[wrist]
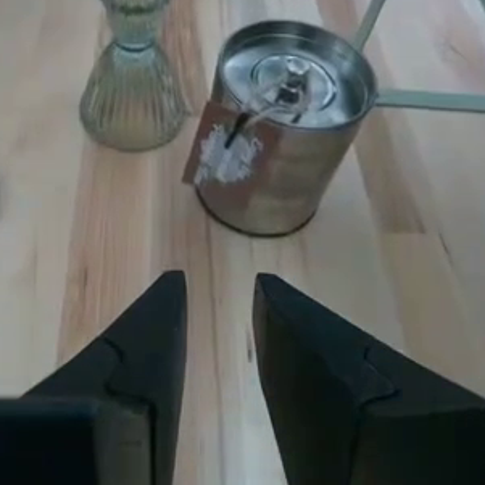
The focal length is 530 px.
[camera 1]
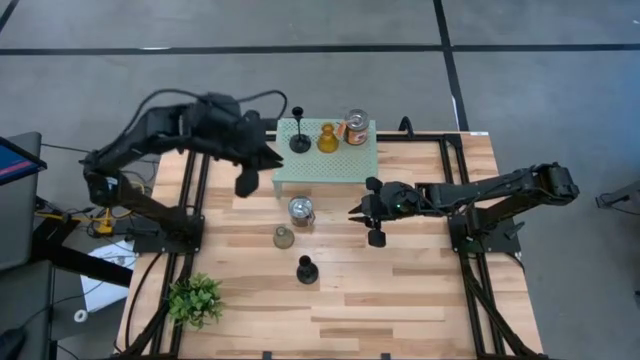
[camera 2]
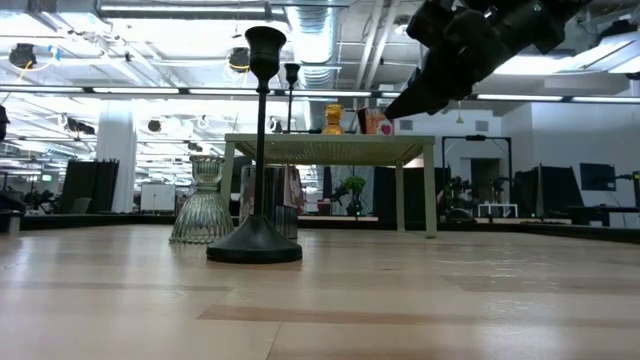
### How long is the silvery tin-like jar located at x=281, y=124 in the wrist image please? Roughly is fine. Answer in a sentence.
I make the silvery tin-like jar located at x=281, y=124 in the wrist image about 0.11 m.

